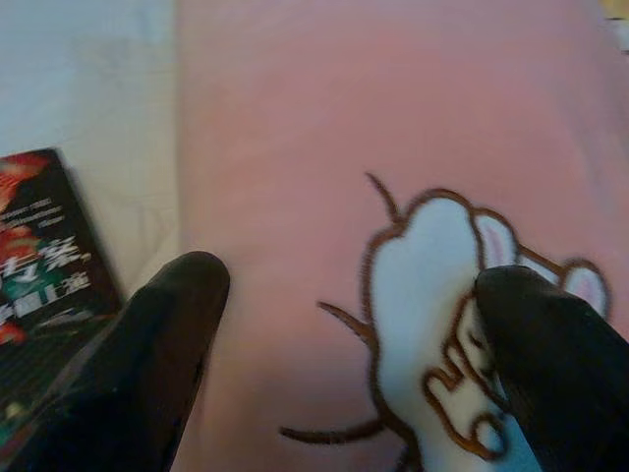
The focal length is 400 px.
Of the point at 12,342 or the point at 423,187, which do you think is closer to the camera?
the point at 423,187

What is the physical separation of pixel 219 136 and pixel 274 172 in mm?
25

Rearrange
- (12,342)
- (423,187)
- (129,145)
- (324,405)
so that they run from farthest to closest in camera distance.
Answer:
1. (129,145)
2. (12,342)
3. (423,187)
4. (324,405)

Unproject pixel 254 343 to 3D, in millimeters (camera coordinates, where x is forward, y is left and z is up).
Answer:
(94, 15, -25)

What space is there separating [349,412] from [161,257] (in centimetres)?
15.3

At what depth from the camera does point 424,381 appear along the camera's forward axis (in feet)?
0.307

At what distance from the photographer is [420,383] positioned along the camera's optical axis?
9.3cm

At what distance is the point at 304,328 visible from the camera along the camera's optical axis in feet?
0.318

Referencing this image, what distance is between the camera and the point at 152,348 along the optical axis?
62 millimetres

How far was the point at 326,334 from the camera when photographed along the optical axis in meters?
0.096

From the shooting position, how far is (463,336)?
96 millimetres

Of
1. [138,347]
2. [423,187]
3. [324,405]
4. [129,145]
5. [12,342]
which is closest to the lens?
[138,347]

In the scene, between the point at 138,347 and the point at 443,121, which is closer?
the point at 138,347

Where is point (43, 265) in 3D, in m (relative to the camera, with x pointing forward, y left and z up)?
(0.188, 0.130, -0.013)

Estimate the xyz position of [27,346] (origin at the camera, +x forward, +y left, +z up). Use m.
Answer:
(0.169, 0.124, -0.047)

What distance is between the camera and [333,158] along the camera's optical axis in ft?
0.381

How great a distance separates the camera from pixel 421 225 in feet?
0.361

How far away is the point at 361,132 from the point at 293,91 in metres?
0.027

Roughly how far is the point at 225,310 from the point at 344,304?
1.14 inches

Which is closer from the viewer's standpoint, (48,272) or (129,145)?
(48,272)

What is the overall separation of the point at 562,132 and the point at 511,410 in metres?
0.100

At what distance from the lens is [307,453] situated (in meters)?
0.086

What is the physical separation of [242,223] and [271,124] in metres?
0.034
